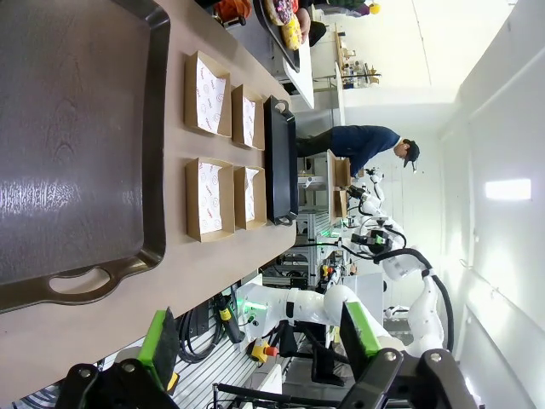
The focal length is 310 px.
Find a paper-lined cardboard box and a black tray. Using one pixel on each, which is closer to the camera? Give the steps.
Paper-lined cardboard box: at (199, 204), depth ≈ 55.1 cm
Black tray: at (83, 61), depth ≈ 28.5 cm
Depths: 28.5 < 55.1
Closer to the camera: black tray
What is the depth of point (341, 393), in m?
3.29
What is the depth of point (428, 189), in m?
4.50
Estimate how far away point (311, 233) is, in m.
2.52
